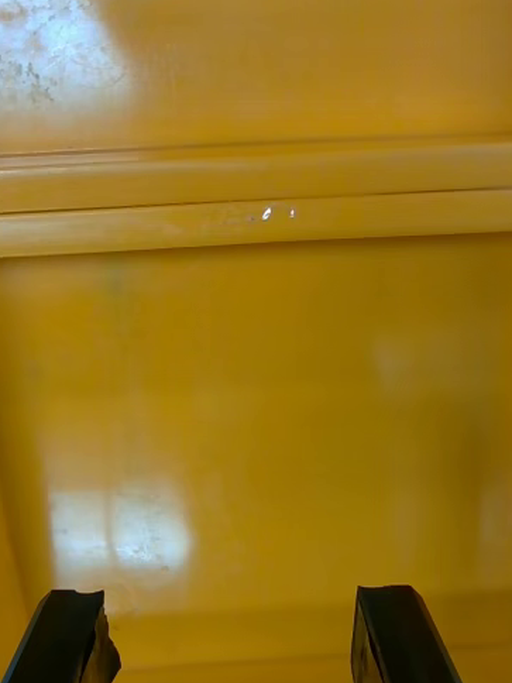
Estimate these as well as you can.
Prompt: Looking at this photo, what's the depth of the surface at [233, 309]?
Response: Around 272 millimetres

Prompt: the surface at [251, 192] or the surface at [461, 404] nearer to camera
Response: The surface at [251, 192]

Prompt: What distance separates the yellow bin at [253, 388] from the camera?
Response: Around 286 millimetres

